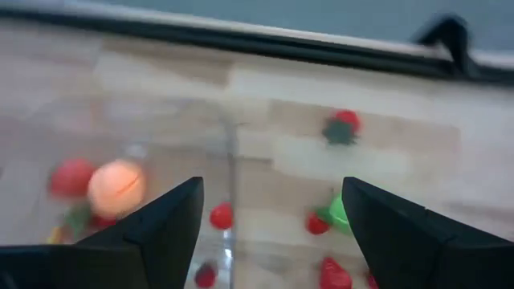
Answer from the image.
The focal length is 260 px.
The way the small strawberry located at (334, 276) must go, vertically in the frame, to land at the small red cherry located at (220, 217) is up.
Best lateral move for the gripper to clear the small strawberry located at (334, 276): left.
The gripper lines up with the small red cherry by moving to the left.
